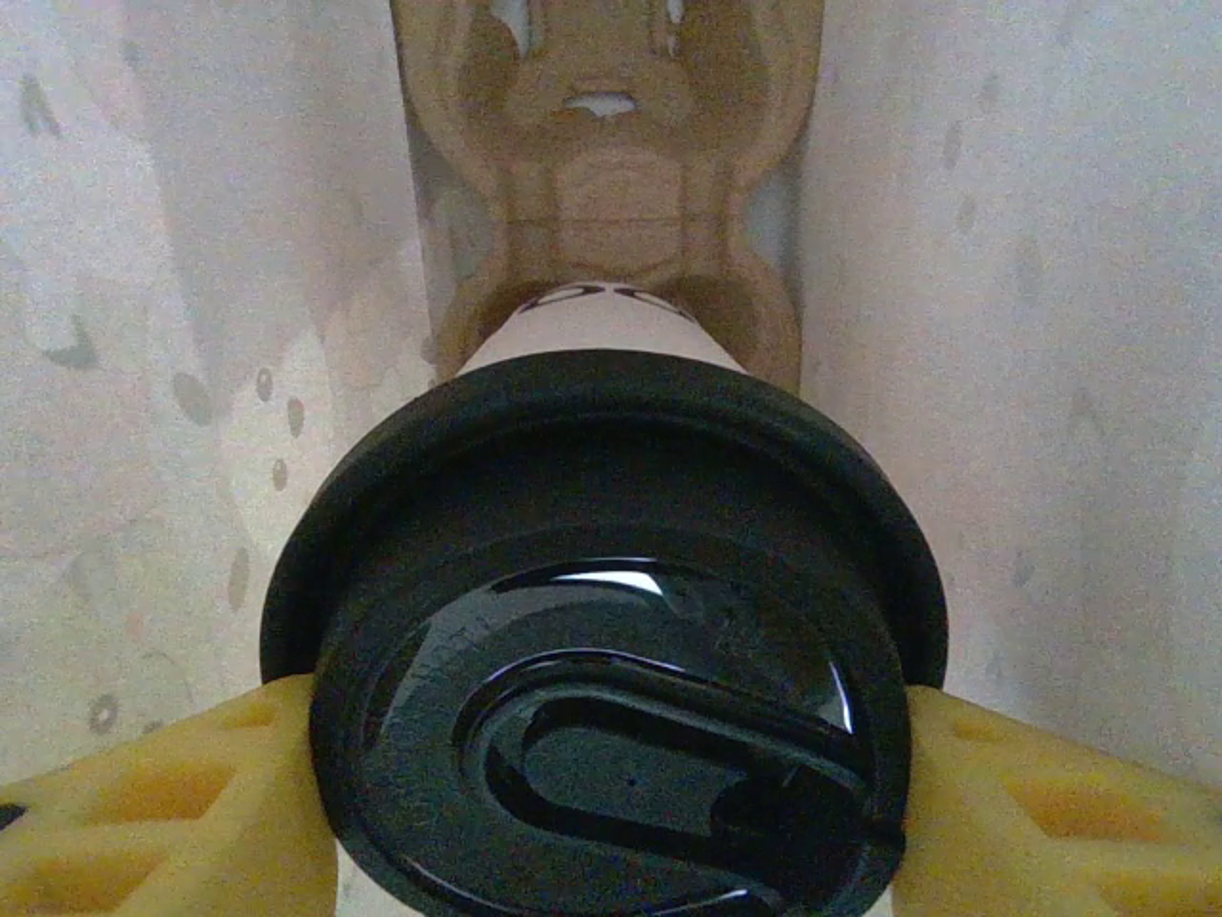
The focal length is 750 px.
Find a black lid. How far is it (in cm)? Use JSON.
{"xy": [613, 606], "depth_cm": 7.6}
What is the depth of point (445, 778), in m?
0.084
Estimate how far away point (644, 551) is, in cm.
7.3
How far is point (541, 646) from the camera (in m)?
0.077
